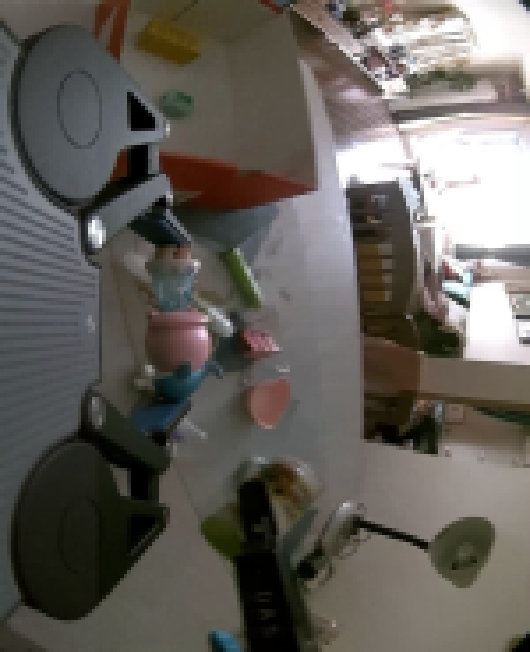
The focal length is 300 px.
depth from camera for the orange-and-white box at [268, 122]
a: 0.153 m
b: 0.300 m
b

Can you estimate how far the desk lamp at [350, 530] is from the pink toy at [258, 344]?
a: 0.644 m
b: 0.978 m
a

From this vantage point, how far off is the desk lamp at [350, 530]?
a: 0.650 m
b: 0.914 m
a

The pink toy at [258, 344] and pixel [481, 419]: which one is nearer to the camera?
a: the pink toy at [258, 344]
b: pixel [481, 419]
a

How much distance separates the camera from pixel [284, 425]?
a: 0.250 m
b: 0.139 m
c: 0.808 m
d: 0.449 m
d

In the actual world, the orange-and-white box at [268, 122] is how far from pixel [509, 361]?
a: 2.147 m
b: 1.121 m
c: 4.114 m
a

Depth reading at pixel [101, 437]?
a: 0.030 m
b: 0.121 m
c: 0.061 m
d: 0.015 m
c

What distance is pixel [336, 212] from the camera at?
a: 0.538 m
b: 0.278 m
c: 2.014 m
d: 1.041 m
a

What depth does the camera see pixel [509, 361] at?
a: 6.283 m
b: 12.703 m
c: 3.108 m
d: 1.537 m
d

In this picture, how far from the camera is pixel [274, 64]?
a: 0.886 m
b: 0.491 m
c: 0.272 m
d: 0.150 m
c

